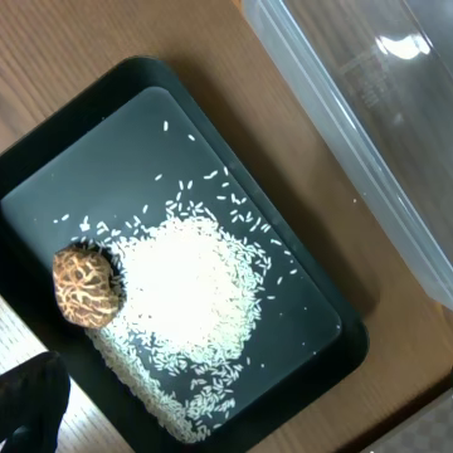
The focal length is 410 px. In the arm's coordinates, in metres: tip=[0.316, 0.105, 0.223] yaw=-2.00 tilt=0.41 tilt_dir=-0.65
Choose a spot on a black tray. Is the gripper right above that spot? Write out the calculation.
Black tray: pixel (9, 205)
Going straight down, the gripper lands at: (233, 253)
Offset right in the picture: about -0.173 m
Offset up in the picture: about 0.036 m
Picture right, in the arm's axes = (cos(yaw), sin(yaw)) = (cos(-2.00), sin(-2.00)) = (-0.416, -0.909)
Picture up, in the arm's axes = (-sin(yaw), cos(yaw)) = (0.909, -0.416)
Move = offset right * picture right + offset up * picture up = -0.173 * (-0.416, -0.909) + 0.036 * (0.909, -0.416) = (0.105, 0.142) m
Goal = tip + move = (0.316, 0.105) + (0.105, 0.142) = (0.421, 0.247) m
Length of the move = sqrt(0.105^2 + 0.142^2) = 0.177 m
Lined up (within 0.02 m)? 0.177 >= 0.02, so no
